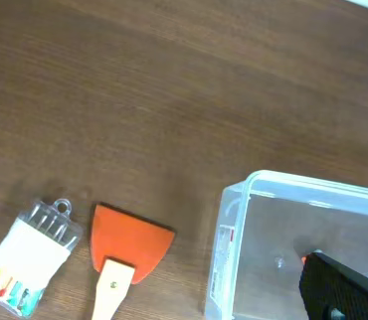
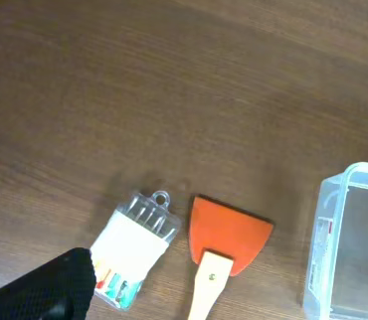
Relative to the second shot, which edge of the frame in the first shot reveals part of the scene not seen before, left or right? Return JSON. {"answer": "right"}
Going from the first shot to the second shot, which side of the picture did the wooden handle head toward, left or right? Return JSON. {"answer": "right"}
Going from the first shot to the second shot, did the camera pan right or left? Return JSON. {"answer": "left"}
